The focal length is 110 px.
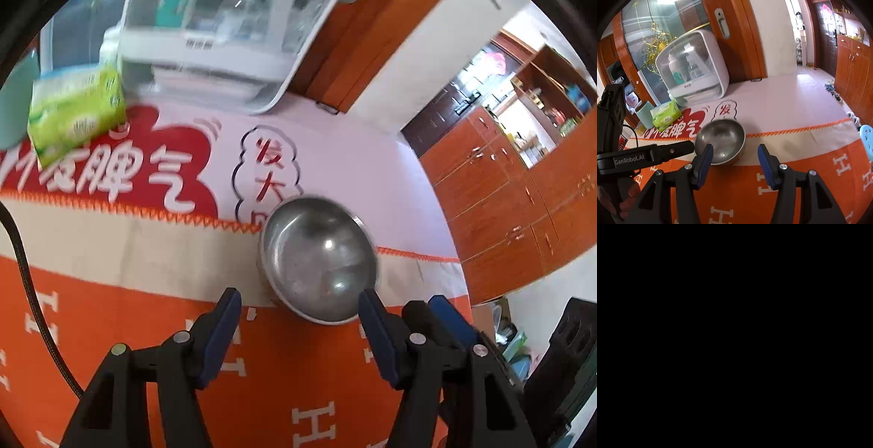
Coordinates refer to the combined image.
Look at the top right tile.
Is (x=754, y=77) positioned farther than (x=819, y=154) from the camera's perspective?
Yes

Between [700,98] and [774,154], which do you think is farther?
[700,98]

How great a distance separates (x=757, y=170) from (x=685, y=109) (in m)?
0.402

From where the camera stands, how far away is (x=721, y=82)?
1.179 feet

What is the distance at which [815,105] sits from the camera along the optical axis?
25.7 centimetres

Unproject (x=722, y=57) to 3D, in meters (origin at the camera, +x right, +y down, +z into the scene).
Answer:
(-0.053, -0.250, 0.379)

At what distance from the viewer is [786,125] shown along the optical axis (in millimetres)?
243

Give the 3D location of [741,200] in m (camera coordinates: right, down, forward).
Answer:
(0.011, 0.150, 0.150)

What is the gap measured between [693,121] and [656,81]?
50.2cm

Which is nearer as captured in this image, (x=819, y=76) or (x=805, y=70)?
(x=819, y=76)

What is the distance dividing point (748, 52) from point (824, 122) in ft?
1.281

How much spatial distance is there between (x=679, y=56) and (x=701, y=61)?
11.8 centimetres

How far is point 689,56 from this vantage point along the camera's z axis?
31.7 cm

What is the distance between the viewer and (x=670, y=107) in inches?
15.37

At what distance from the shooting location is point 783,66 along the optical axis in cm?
41.4

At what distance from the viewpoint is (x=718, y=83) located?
0.358 meters

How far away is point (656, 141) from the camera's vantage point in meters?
0.341
